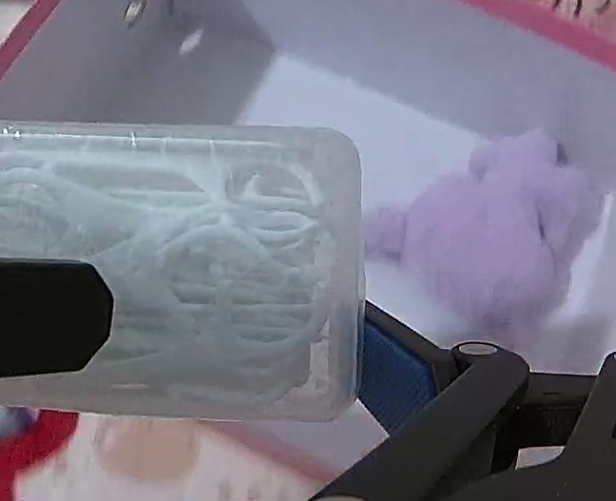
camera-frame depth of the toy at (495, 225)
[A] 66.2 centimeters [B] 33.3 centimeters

B

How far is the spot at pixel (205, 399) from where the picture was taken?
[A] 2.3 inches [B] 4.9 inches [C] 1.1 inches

B

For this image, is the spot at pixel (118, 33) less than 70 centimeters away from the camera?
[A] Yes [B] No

A

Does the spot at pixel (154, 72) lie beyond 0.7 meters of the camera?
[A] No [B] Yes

A

